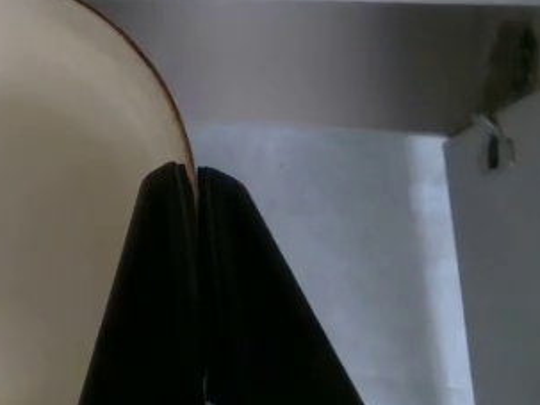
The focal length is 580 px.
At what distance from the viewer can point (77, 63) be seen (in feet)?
0.466

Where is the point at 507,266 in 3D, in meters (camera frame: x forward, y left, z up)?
(0.445, -0.159, -0.044)

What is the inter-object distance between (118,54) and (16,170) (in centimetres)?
4.4

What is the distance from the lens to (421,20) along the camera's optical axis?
545 millimetres

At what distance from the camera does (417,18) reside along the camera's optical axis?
546mm

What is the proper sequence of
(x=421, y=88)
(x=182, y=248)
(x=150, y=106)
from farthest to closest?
(x=421, y=88), (x=150, y=106), (x=182, y=248)

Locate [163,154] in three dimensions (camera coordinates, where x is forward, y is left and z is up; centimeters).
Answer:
(13.3, 2.5, 1.1)

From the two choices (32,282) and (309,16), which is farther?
(309,16)

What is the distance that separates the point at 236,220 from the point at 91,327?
60 millimetres

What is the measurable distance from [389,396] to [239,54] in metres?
0.384

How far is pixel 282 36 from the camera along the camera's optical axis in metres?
0.549

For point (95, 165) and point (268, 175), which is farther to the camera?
point (268, 175)

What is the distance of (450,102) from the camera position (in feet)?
1.777

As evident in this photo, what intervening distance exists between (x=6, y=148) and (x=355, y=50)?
0.441 meters

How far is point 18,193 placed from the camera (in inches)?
5.73

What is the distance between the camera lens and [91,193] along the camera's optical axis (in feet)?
0.471

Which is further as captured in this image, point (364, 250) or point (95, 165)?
point (364, 250)

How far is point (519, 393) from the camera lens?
44.8 cm

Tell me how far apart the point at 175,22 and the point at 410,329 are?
1.294ft

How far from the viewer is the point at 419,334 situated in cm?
65.1

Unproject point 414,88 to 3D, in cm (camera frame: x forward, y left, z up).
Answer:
(54.4, -12.1, 10.0)

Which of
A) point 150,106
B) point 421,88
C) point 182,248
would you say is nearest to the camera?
point 182,248

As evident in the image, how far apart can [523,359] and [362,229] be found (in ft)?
0.814
